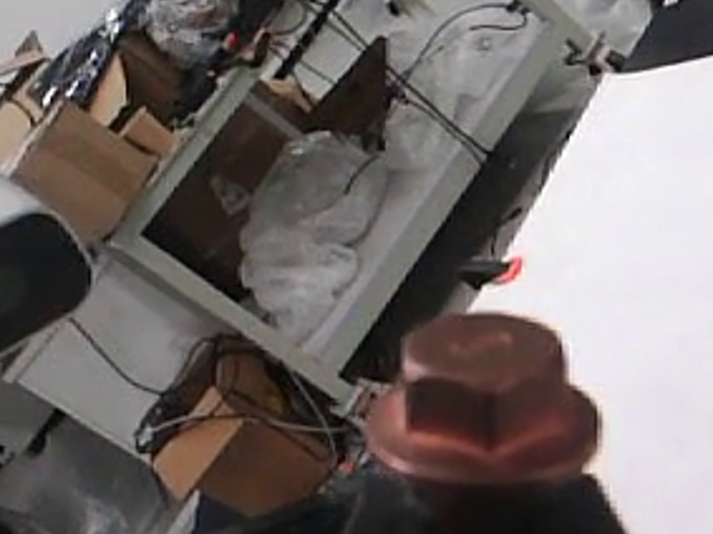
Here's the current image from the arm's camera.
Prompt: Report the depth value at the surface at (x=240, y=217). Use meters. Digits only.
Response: 3.0

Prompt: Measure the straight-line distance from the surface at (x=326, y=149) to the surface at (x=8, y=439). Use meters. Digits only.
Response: 1.3

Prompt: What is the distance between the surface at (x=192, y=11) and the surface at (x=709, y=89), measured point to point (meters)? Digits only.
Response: 2.0

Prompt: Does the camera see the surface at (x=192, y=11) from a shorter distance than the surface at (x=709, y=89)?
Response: no

